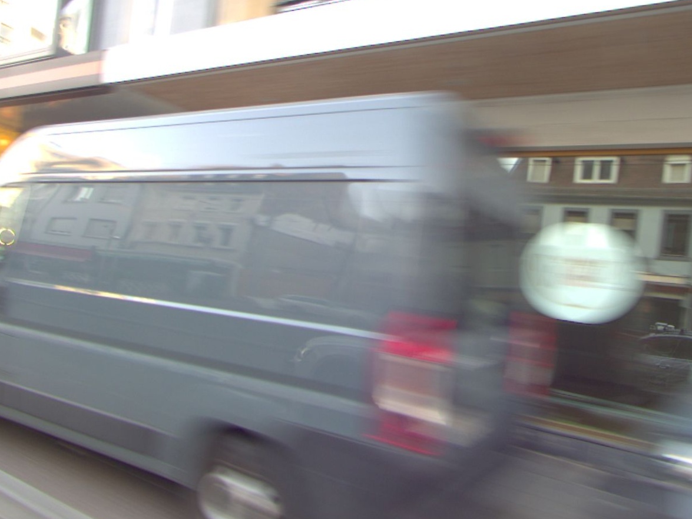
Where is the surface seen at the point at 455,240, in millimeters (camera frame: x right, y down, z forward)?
(533, -90, 2797)

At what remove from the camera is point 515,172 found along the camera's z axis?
380cm

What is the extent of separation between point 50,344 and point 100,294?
23.9 inches

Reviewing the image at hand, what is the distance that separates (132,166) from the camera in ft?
12.0

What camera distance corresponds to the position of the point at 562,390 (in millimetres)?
11161

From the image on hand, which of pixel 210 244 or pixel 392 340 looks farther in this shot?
pixel 210 244

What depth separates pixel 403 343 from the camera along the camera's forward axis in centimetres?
251

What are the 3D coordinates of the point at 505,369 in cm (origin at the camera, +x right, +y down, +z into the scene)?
(99, 66, 353)

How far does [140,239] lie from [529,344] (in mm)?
2660

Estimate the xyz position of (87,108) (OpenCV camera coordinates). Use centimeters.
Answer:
(-380, -213, 899)

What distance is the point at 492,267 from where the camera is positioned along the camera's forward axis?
326 centimetres

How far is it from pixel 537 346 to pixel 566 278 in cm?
218

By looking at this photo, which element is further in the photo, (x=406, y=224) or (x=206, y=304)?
(x=206, y=304)

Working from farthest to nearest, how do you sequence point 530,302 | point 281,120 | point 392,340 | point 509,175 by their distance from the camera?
point 530,302
point 509,175
point 281,120
point 392,340

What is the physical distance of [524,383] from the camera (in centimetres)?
400

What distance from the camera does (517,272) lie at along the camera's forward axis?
376cm

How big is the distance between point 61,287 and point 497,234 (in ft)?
9.21

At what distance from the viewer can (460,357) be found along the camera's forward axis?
291 cm

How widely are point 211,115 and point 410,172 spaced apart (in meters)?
1.43

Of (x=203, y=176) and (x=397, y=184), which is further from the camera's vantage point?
(x=203, y=176)

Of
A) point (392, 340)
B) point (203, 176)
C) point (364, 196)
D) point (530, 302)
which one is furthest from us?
point (530, 302)

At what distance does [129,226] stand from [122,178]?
30cm

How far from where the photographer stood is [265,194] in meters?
3.05
